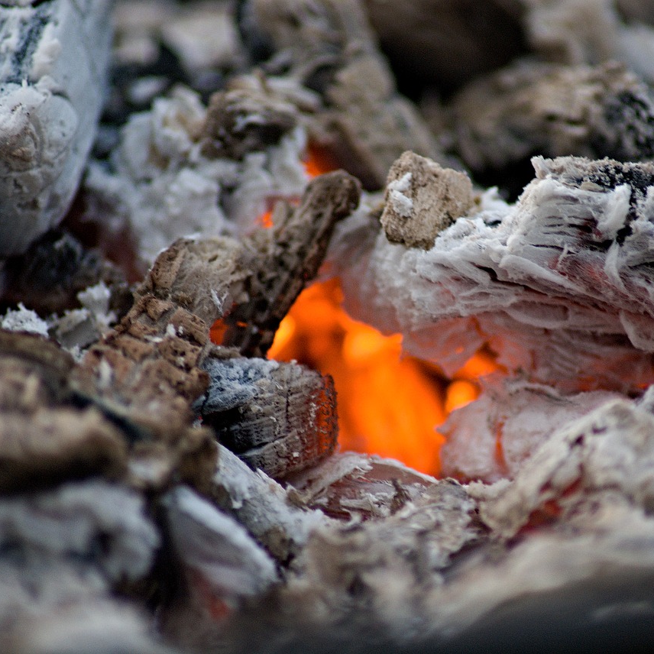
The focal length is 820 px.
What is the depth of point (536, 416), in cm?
14.2
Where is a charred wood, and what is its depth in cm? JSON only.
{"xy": [183, 322], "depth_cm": 12.7}
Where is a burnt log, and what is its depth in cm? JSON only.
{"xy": [635, 278], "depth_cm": 12.5}
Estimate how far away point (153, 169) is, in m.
0.168
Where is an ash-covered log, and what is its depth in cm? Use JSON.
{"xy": [558, 121], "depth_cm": 17.9}
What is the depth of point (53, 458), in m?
0.090
